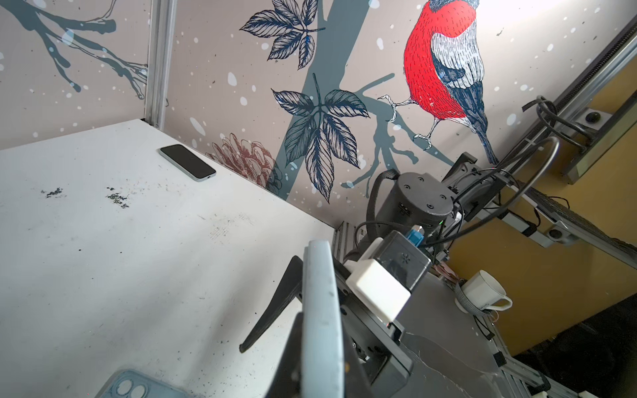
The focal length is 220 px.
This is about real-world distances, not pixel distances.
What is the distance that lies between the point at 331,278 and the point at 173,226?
51.0cm

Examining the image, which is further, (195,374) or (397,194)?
(195,374)

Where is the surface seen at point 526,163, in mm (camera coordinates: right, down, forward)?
(557, -77, 597)

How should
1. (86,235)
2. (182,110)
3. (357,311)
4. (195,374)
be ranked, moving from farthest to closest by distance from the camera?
(182,110)
(86,235)
(195,374)
(357,311)

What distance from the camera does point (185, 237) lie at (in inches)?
18.72

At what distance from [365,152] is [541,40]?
0.444 meters

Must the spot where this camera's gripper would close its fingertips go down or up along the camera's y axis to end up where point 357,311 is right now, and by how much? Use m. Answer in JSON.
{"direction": "down", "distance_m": 0.045}

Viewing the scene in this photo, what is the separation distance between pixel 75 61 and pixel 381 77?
709 millimetres

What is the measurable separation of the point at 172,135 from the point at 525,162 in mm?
1084

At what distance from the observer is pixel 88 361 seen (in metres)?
0.286

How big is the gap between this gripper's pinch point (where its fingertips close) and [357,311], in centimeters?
11.6

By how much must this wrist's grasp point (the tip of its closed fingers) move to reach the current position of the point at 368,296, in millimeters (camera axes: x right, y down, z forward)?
(31, 6, 40)

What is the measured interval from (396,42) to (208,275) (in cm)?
64.0

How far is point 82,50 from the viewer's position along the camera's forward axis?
50.2 cm

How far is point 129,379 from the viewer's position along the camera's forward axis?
29.0 cm

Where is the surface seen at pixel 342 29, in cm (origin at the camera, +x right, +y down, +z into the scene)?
(6.2, -37.3, 54.4)

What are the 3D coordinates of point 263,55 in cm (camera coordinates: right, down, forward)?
(-14.6, -35.0, 60.8)

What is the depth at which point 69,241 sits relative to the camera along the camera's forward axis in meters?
0.373

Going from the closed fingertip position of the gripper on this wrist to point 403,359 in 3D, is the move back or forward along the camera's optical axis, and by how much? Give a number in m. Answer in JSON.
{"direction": "forward", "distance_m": 0.087}

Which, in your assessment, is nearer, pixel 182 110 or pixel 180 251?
pixel 180 251

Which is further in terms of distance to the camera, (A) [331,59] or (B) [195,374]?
(A) [331,59]

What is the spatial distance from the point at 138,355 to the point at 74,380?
6.1 cm

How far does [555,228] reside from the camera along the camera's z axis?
0.630m

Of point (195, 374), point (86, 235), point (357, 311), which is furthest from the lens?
point (86, 235)

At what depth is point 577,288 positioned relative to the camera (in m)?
0.824

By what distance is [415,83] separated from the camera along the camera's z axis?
567 mm

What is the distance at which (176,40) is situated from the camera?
641 mm
